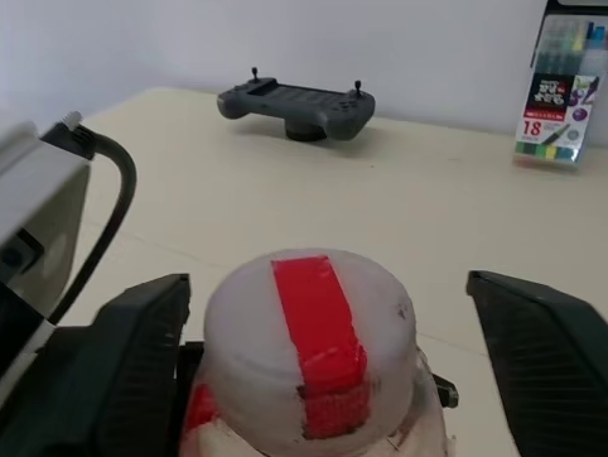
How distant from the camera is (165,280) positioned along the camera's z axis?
0.095m

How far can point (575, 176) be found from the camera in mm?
557

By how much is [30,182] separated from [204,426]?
5.8cm

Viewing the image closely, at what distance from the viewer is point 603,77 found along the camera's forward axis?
53.7 centimetres

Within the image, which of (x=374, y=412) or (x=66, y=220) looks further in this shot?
(x=66, y=220)

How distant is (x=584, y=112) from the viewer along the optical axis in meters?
0.540

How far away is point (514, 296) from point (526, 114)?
53.8 centimetres

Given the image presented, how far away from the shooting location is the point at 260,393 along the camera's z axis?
7.7cm

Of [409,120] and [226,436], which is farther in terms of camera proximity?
[409,120]

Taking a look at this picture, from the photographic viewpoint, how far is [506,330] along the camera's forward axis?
87mm

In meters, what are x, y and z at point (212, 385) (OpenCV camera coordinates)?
(-0.016, 0.027, 0.086)

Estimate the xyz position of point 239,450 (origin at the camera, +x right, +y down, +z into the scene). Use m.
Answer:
(-0.011, 0.038, 0.084)

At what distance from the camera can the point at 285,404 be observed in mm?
76

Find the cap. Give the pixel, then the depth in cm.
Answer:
[309, 350], 7.7 cm

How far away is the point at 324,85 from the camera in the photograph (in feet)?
2.445

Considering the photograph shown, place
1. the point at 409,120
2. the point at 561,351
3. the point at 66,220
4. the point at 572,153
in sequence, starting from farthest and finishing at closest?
the point at 409,120 → the point at 572,153 → the point at 66,220 → the point at 561,351

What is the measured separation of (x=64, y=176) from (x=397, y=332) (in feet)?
0.244

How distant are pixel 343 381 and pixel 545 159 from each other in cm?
55.6
